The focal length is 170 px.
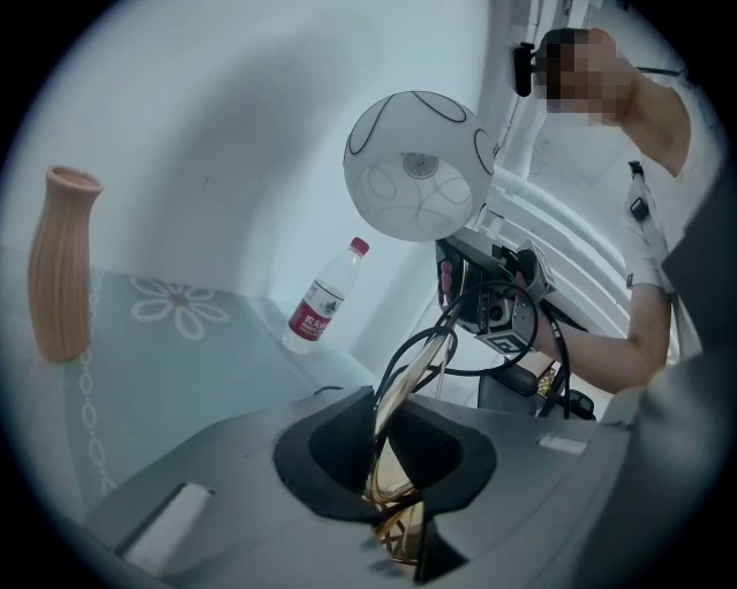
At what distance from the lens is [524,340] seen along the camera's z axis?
0.18 metres

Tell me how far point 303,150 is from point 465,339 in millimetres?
1385

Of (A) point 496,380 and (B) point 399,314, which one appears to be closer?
(A) point 496,380

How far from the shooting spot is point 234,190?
0.21 m

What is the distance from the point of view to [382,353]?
126.0 cm

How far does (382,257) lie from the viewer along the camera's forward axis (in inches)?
37.49

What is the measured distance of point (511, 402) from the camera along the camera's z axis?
2.502 ft

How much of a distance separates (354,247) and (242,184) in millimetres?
214

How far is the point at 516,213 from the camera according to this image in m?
1.01

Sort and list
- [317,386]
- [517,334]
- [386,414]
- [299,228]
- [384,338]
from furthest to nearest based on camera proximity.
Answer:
[384,338]
[299,228]
[317,386]
[517,334]
[386,414]

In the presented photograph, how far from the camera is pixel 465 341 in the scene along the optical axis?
117.8cm

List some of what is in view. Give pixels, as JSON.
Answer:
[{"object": "pink ribbed vase", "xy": [60, 282]}, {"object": "globe", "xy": [418, 166]}, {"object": "red-capped water bottle", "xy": [322, 301]}]

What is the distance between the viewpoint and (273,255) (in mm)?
353

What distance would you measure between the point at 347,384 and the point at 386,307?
1167 mm

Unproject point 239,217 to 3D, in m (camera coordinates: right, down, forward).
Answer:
(-0.220, -0.132, 0.244)

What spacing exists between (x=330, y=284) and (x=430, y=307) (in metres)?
1.05

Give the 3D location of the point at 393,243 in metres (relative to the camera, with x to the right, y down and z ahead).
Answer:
(0.148, -0.298, 0.989)

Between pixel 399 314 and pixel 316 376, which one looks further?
pixel 399 314
